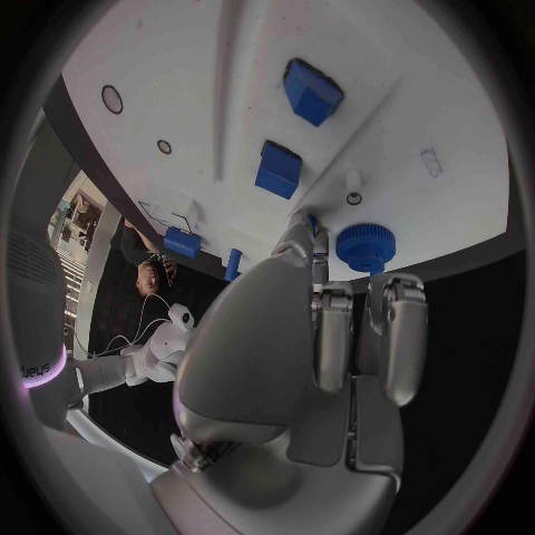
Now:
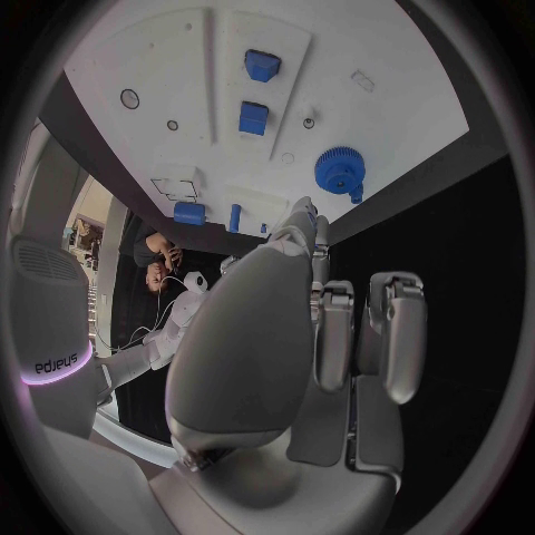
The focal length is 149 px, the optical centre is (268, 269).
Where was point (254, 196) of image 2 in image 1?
[259, 247]
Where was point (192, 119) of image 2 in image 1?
[190, 146]
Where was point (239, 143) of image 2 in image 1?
[250, 191]
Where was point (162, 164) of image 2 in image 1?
[153, 186]
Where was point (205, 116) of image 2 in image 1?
[209, 146]
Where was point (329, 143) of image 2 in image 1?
[364, 217]
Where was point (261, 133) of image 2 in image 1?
[287, 196]
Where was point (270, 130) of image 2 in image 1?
[297, 189]
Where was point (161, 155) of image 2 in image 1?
[152, 176]
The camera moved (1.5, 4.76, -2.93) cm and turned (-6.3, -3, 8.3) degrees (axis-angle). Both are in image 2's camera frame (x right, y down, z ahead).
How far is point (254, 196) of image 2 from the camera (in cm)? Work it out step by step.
Match in image 1: (259, 247)
Lens distortion: too large to triangulate
Depth by eye ≈ 22.0 cm
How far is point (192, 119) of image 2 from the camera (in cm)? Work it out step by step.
Match in image 1: (190, 146)
Lens distortion: too large to triangulate
Depth by eye ≈ 10.3 cm
